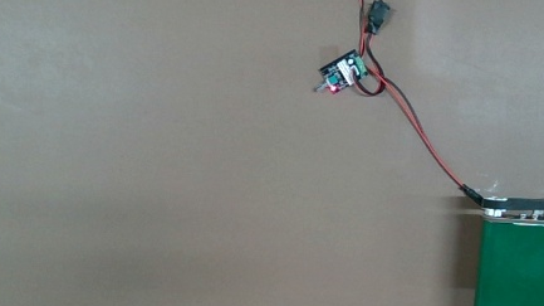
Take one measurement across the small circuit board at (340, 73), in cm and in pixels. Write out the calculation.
Physical span ≈ 6.4 cm
Opposite edges: (316, 87), (362, 62)
Span in pixels = √((362 - 316)² + (87 - 62)²) = 52 px
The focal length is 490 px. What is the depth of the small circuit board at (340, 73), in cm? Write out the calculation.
Distance from the camera = focal length · physical span / span in pixels = 490 · 6.4 / 52 = 60.3 cm
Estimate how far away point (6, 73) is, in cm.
59.9
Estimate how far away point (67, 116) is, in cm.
60.4
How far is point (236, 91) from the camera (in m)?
0.60
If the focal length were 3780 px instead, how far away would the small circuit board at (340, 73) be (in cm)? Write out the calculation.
Distance from the camera = focal length · physical span / span in pixels = 3780 · 6.4 / 52 = 465.2 cm
